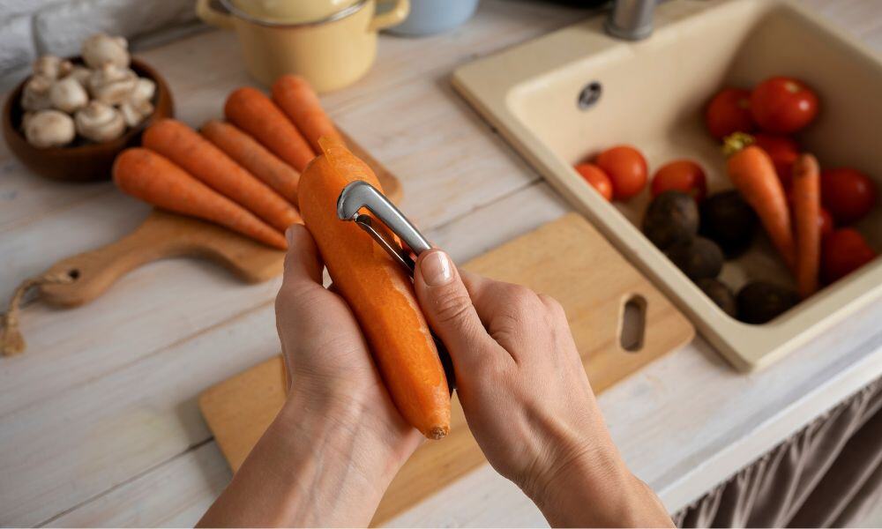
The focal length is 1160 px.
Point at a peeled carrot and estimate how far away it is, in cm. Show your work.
Position in the image: (376, 292)
Opposite edges: (323, 138), (439, 437)
Apparent size = sqrt((439 - 323)**2 + (437 - 138)**2) = 321 px
True size ~ 18.0 cm
Depth = focal length * true size / apparent size = 1160 * 18.0 / 321 = 65.0 cm
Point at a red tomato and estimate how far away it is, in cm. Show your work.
Position in the image: (782, 105)
Opposite edges: (751, 104), (817, 105)
Apparent size = sqrt((817 - 751)**2 + (105 - 104)**2) = 66 px
True size ~ 5.9 cm
Depth = focal length * true size / apparent size = 1160 * 5.9 / 66 = 103.7 cm
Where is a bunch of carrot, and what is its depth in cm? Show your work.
Position in the image: (233, 161)
Opposite edges: (123, 191), (337, 131)
Apparent size = sqrt((337 - 123)**2 + (191 - 131)**2) = 222 px
True size ~ 16.4 cm
Depth = focal length * true size / apparent size = 1160 * 16.4 / 222 = 85.7 cm
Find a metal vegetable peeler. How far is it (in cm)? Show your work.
Position in the image: (384, 238)
Opposite edges: (356, 182), (455, 383)
Apparent size = sqrt((455 - 356)**2 + (383 - 182)**2) = 224 px
True size ~ 12.2 cm
Depth = focal length * true size / apparent size = 1160 * 12.2 / 224 = 63.2 cm
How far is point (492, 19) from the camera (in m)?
1.055
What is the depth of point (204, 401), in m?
0.754
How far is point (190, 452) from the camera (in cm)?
74.4
